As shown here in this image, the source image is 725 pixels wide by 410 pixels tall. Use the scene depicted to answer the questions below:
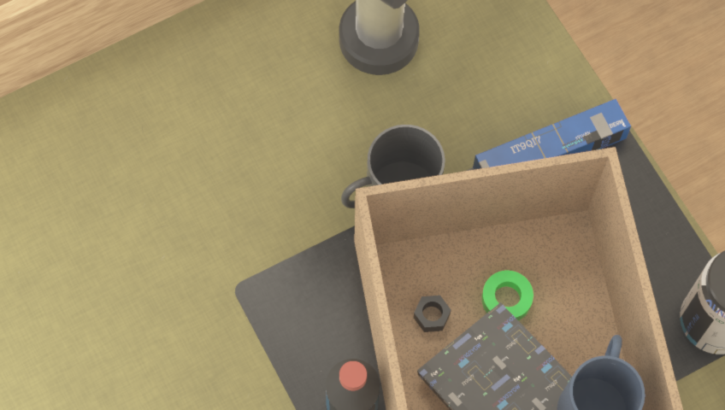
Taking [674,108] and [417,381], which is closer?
[417,381]

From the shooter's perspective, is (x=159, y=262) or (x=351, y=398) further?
(x=159, y=262)

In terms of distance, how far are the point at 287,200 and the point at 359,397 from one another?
0.316m

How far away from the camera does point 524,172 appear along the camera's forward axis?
71.63 inches

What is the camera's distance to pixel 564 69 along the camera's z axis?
2049 mm

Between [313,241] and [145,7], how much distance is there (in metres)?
0.367

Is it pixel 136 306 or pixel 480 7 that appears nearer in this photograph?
pixel 136 306

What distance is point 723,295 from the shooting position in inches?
70.15

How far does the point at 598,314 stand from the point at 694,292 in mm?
132

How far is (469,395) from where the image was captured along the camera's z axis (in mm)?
1844

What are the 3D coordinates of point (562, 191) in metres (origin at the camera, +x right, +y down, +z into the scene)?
(0.237, -0.016, 1.898)

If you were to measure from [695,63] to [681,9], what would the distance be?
0.390ft

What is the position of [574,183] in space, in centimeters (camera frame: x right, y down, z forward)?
(24.8, -2.6, 187.8)

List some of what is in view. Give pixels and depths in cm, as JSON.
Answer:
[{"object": "nut", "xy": [437, 304], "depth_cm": 191.2}, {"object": "box", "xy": [562, 137], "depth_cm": 197.1}]

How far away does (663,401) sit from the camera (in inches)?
68.91

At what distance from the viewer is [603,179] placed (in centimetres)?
186.4

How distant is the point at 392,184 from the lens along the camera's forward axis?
70.97 inches

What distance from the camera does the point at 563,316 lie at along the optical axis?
1923mm
